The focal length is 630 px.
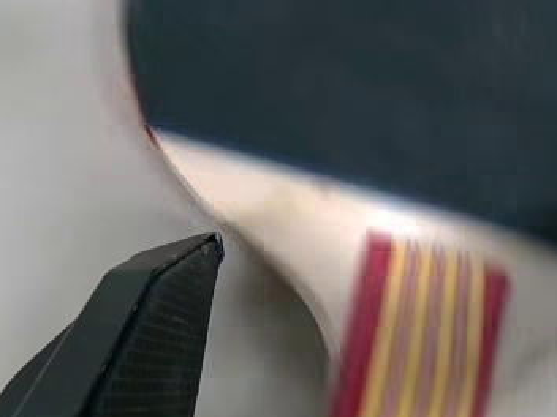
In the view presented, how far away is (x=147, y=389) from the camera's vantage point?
7.4cm

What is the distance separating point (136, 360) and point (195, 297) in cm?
2.3

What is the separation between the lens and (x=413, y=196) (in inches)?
4.59

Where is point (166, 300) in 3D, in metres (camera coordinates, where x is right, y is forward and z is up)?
(-0.014, 0.082, -0.012)

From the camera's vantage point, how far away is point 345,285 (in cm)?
11.1

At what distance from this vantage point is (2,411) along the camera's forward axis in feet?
0.211

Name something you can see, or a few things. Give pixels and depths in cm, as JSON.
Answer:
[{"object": "pale wooden handle", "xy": [404, 397], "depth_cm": 9.9}]

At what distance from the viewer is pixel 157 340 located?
3.06 inches

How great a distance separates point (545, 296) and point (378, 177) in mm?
38

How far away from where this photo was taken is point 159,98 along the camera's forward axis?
0.396 ft

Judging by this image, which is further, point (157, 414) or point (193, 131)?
point (193, 131)

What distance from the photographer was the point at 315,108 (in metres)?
0.119

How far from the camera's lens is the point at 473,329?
10.2 centimetres

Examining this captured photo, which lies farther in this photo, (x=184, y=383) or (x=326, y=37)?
(x=326, y=37)

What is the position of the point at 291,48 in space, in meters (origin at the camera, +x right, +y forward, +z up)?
(0.003, 0.121, 0.031)

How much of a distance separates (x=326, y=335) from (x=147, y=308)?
4.0 cm

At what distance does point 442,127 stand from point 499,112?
0.012 metres

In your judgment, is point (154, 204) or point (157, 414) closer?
point (157, 414)
